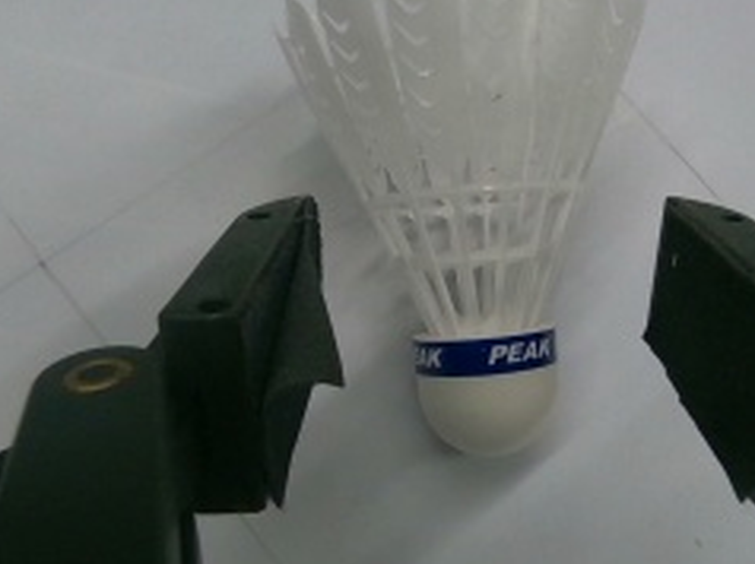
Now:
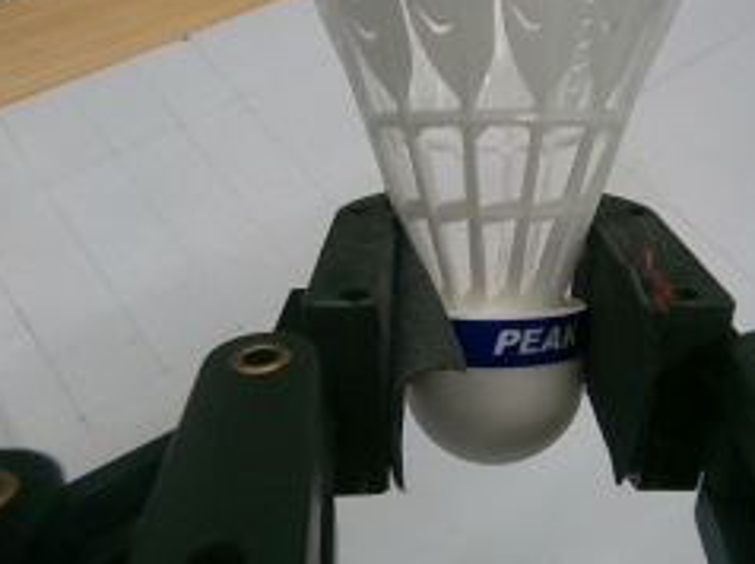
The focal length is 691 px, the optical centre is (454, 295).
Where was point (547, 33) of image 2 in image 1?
moved
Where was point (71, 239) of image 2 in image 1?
out of view
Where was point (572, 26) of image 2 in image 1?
moved
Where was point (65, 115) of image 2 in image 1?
out of view
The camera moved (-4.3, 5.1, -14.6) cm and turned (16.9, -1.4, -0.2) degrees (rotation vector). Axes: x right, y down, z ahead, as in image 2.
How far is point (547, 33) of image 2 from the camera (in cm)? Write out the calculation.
Match in image 1: it moved, so can't triangulate
Depth by eye ≈ 7.2 cm
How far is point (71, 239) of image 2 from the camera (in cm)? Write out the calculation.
Match in image 1: out of view, so can't triangulate
Depth by eye ≈ 26.5 cm
